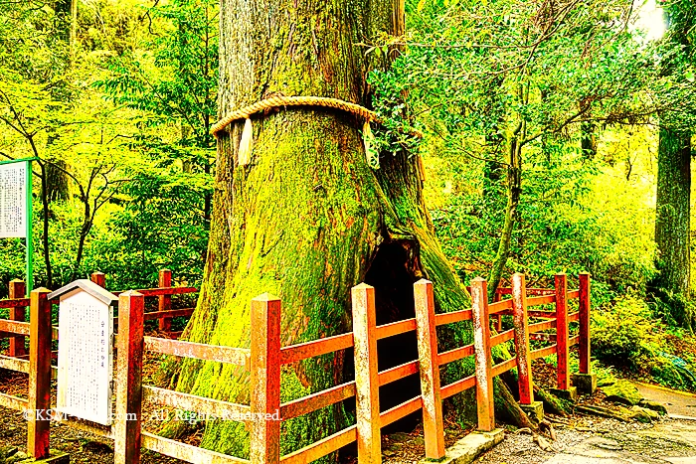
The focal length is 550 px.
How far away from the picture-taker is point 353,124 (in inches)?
212

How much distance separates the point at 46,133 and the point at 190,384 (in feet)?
18.3

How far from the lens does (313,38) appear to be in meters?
5.21

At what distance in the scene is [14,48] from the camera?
10.9m

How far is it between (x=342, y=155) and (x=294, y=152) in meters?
0.47

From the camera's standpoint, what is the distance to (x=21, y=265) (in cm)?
1012

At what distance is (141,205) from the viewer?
8930 mm

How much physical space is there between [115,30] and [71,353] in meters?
12.8

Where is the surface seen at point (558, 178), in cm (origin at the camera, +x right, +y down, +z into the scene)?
(323, -83, 841)

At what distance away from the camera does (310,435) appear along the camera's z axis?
4016 millimetres

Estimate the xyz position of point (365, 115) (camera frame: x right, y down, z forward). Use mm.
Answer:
(170, -1139, 5352)

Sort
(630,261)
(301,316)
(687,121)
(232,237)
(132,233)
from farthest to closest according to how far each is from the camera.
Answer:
1. (630,261)
2. (132,233)
3. (687,121)
4. (232,237)
5. (301,316)

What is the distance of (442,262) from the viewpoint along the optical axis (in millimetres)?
5867

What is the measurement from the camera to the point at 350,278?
15.5 ft

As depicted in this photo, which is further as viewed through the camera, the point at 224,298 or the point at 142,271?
the point at 142,271

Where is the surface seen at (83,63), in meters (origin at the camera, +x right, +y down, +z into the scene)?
(-5.88, -3.75, 12.12)

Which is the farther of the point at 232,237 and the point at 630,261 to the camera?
the point at 630,261

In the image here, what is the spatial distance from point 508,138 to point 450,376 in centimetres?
307

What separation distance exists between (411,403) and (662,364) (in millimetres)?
8117

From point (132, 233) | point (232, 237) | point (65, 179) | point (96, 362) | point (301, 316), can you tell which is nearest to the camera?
point (96, 362)

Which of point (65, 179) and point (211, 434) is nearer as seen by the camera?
point (211, 434)

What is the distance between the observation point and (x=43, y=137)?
8.59 meters

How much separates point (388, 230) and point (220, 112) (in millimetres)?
2139
